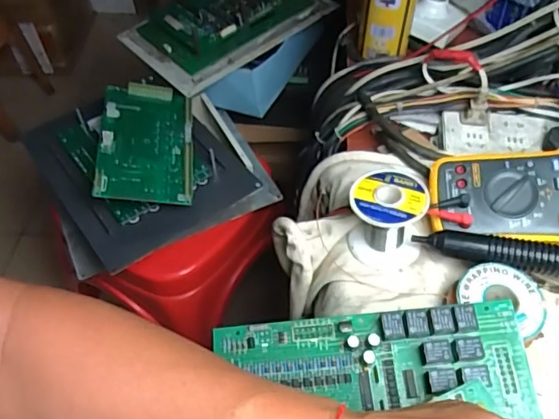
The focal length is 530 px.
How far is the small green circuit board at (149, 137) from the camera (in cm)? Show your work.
Edges: (142, 83), (142, 201)
Actual span ≈ 15.8 cm
Span in the image = 201 − 83 = 118 px
Depth = focal length × actual span ÷ span in the image = 530 × 15.8 ÷ 118 = 71.0 cm
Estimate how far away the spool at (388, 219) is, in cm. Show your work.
Edges: (388, 169), (388, 269)
Actual span ≈ 8.8 cm
Span in the image = 269 − 169 = 100 px
Depth = focal length × actual span ÷ span in the image = 530 × 8.8 ÷ 100 = 46.6 cm
